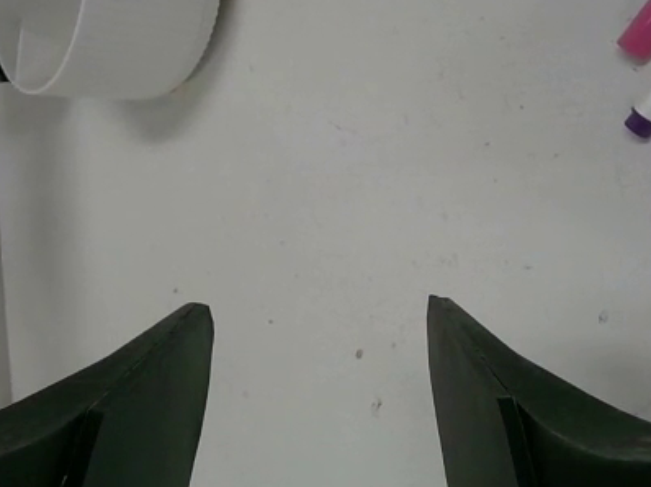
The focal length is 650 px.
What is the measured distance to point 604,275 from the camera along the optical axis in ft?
0.775

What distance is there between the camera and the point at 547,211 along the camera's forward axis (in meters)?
0.250

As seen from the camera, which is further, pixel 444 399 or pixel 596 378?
pixel 596 378

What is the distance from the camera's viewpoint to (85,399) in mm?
90

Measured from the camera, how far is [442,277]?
0.289 meters

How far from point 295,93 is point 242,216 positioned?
84 millimetres

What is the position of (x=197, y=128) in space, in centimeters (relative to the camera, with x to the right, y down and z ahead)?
(-8.3, -7.4, 41.8)

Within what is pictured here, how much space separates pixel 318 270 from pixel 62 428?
271 mm

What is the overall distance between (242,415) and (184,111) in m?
0.200

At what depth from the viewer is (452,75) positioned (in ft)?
0.905

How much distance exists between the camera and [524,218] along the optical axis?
0.257 meters

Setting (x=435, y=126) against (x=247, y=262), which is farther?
(x=247, y=262)

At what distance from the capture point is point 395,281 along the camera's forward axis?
0.310 meters

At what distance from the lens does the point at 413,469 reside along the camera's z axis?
0.311m

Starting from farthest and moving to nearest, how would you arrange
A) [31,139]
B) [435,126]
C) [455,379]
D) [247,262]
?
[31,139], [247,262], [435,126], [455,379]

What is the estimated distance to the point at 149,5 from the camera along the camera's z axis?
335 mm

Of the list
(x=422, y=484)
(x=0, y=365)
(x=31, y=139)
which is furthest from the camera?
(x=0, y=365)

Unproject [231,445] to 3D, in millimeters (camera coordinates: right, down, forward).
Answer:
(-60, 130, 421)

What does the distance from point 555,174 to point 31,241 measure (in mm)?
544

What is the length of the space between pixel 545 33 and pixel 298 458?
0.261 metres

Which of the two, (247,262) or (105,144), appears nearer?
(247,262)

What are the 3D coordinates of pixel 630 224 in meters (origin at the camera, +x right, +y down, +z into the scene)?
(0.109, -0.007, 0.228)

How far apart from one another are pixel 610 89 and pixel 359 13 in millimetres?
132
